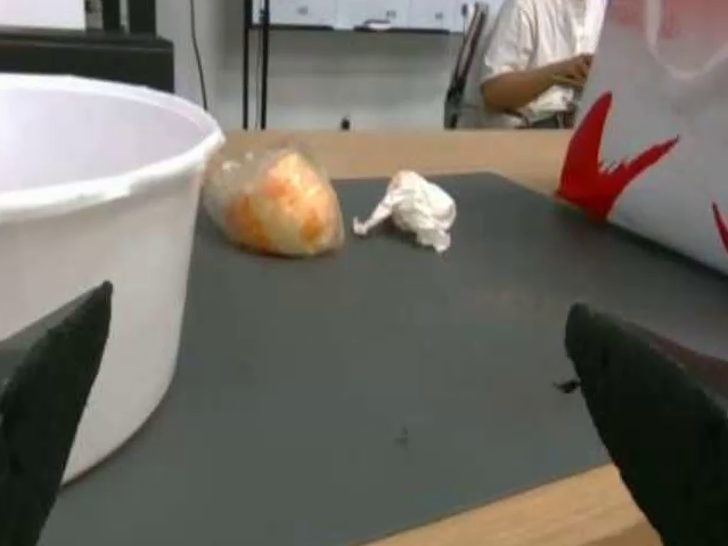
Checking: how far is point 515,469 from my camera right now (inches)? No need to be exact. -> ~10 inches
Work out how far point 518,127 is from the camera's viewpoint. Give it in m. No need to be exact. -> ~2.08 meters
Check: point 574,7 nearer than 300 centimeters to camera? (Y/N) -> Y
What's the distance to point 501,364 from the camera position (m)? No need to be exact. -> ~0.32 meters
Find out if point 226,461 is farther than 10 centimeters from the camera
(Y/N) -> Y
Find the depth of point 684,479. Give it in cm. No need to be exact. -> ~9 centimeters
